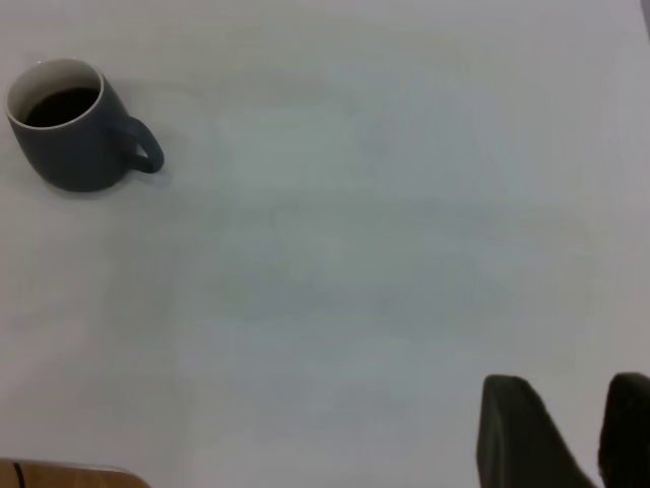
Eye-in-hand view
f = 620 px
please estimate depth for the cup located at (76, 142)
I need it in centimetres. Format: JSON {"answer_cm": 51.6}
If I'm looking through this camera, how far away is the spot at (308, 222)? I need it in centimetres. Format: JSON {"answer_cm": 56.0}
Report the depth value at the spot at (215, 58). I need it in centimetres. Format: JSON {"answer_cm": 66.3}
How far away does the spot at (301, 143) sit from the point where this was shot? I need it in centimetres. Format: JSON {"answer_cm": 60.6}
How far back from the lens is the spot at (358, 171)? I need it in centimetres. Format: JSON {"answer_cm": 58.8}
What is the depth value of the spot at (365, 271)? I need it in centimetres. Format: JSON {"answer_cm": 53.5}
What depth would a depth sensor at the camera report for the spot at (205, 196)? I need it in centimetres. Format: JSON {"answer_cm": 57.5}
